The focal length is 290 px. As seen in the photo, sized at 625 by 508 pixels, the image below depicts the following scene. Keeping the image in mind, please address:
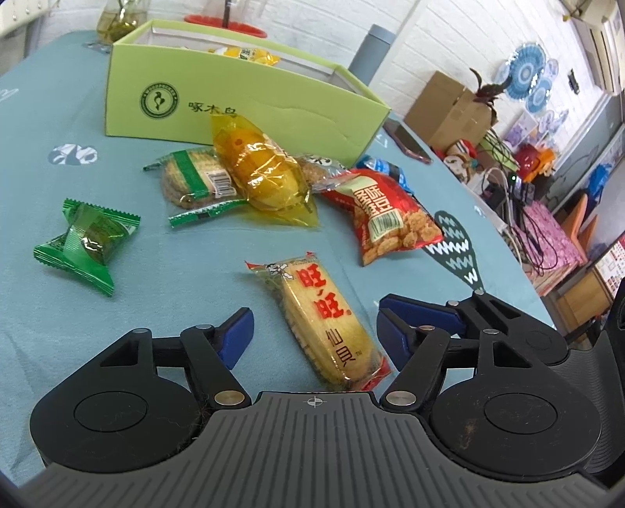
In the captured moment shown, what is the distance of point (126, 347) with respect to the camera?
7.7cm

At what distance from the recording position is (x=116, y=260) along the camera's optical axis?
0.147 meters

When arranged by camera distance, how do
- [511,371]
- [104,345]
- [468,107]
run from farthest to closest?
[468,107], [104,345], [511,371]

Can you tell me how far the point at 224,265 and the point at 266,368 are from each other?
0.072 m

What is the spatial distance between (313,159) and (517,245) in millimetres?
785

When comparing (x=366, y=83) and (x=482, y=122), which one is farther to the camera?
(x=482, y=122)

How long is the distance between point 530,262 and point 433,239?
74.1 centimetres

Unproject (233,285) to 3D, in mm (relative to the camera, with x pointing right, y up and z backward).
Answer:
(-53, -25, -176)

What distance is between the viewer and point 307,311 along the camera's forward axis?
159 mm

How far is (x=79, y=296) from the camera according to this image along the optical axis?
12.1cm

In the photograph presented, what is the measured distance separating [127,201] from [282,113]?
160 mm

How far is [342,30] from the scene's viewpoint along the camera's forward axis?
2.074 ft

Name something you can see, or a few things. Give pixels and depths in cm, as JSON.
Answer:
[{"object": "green-banded biscuit pack", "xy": [193, 176], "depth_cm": 19.2}, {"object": "green candy", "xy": [84, 242], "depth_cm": 11.3}, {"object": "red snack bag", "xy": [385, 215], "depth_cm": 23.5}, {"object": "yellow bag", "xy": [260, 174], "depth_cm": 20.3}, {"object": "green box", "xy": [242, 106], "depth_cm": 23.6}]

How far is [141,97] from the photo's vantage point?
192mm

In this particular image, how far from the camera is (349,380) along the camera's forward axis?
147mm

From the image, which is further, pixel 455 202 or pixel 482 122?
pixel 482 122

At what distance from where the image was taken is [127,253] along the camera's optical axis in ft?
0.505

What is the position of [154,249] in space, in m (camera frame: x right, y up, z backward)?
(-0.104, -0.003, -0.165)
